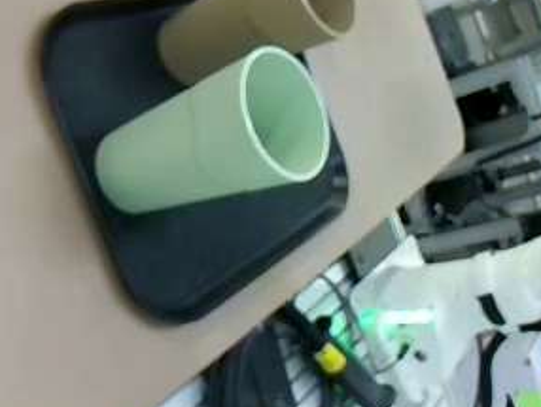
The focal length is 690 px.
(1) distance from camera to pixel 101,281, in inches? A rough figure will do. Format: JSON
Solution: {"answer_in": 19}
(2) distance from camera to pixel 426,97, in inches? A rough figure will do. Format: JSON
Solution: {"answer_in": 39}
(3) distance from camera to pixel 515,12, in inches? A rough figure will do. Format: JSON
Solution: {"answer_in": 110}
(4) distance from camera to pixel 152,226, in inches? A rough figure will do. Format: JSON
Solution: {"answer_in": 21}
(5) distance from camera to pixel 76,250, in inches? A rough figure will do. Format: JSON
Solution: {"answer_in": 19}
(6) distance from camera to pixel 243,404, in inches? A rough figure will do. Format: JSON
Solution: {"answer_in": 30}
